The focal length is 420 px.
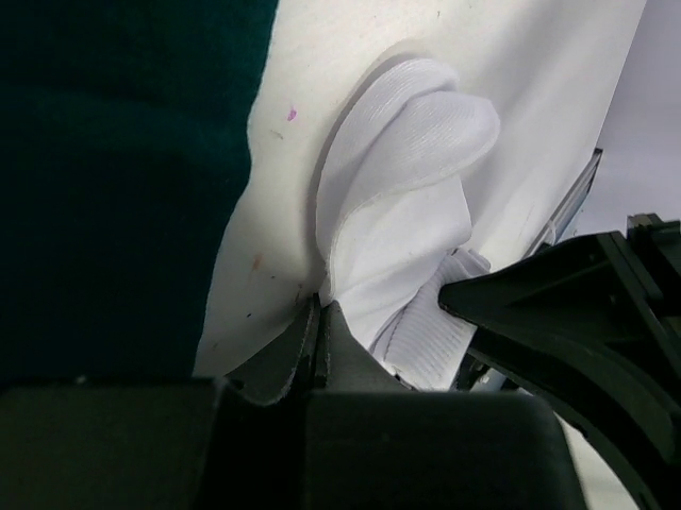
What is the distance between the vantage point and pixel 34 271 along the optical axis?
0.07 m

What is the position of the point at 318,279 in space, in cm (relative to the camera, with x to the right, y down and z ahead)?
(-0.7, 0.8, 14.9)

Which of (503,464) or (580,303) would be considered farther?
(580,303)

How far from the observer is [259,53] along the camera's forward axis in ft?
0.27

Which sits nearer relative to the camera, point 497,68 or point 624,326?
point 624,326

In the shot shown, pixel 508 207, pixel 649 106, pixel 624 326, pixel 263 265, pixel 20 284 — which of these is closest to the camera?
pixel 20 284

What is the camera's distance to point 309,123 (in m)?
0.11

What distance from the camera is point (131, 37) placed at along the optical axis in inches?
2.51

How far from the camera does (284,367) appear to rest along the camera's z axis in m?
0.09

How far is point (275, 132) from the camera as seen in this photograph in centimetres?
10.6

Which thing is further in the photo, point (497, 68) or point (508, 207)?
point (508, 207)

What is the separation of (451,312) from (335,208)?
0.335 feet

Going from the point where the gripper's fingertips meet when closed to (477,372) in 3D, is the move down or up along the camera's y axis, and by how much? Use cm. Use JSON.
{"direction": "down", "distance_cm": 10.0}

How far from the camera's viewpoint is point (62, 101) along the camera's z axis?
0.198 feet

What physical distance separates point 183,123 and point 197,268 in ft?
0.11

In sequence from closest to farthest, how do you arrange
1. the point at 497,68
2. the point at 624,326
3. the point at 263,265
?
the point at 263,265
the point at 624,326
the point at 497,68

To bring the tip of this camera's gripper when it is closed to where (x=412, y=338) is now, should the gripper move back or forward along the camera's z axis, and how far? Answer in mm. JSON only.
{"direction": "forward", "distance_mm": 52}

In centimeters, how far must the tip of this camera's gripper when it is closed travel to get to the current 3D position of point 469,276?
10.5

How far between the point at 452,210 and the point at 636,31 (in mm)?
459

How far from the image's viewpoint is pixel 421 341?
7.89 inches

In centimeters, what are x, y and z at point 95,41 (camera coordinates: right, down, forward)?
(-3.6, -3.2, 6.0)

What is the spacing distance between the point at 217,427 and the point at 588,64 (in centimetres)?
39.9

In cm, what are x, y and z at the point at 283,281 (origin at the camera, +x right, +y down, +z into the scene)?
(-1.8, 0.7, 13.4)

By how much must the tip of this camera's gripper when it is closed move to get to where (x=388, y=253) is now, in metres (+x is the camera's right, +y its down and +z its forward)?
(0.025, -0.019, 0.011)

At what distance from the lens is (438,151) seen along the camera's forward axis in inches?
5.34

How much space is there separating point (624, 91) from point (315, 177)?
1.807 feet

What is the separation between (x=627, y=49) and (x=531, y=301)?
15.93 inches
